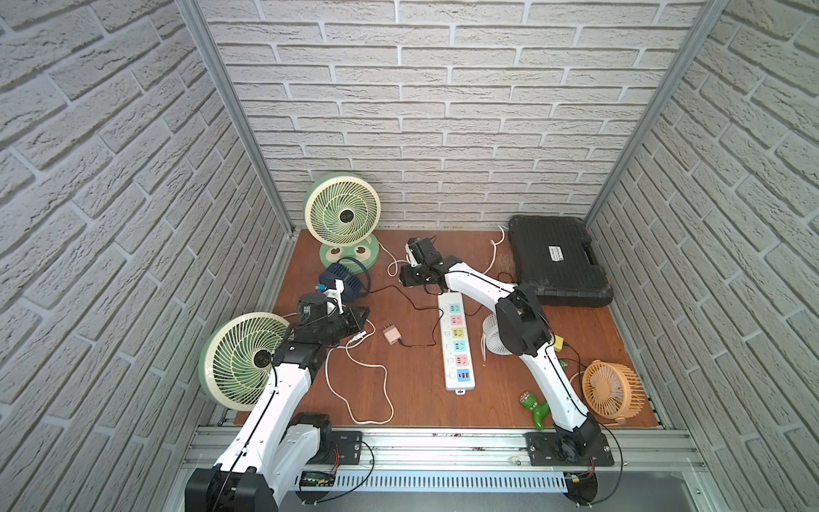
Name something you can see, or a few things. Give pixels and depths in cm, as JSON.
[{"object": "pink usb charger", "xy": [391, 333], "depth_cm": 92.6}, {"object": "large green cream fan", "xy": [236, 359], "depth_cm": 72.2}, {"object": "white power strip cable", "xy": [498, 243], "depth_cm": 118.9}, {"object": "green toy drill", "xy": [524, 397], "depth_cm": 80.5}, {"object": "thin black fan cable", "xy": [383, 289], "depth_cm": 102.0}]
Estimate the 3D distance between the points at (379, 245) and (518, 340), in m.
0.68
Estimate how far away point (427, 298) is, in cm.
102.7
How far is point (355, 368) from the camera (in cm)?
88.4
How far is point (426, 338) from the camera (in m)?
0.95
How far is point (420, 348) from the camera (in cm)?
92.2
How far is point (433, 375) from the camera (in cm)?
87.3
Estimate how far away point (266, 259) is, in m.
1.11
